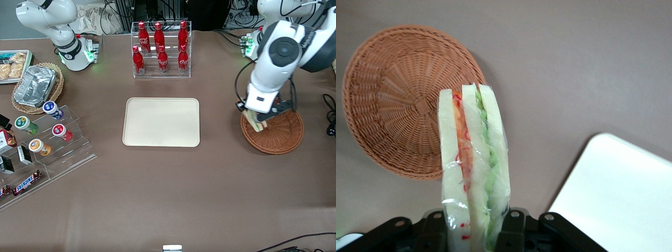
How long would a straight line from the basket seen at column 400, row 100 to the spot at column 427, row 36 be?
5.9 inches
The sandwich seen at column 473, row 163 is it farther from camera than the basket seen at column 400, row 100? Yes or no?
No
Roughly how far is the spot at column 482, row 118 from the sandwich seen at column 473, row 163 in the actual scene?
1.3 inches
Depth reading at the spot at column 462, row 168?
4.8 inches
What margin of depth does the spot at column 655, row 226 have over the spot at column 482, row 118?
11.9 inches
depth of the spot at column 383, row 142
17.1 inches
Report the depth value at the spot at column 427, row 36.
14.2 inches
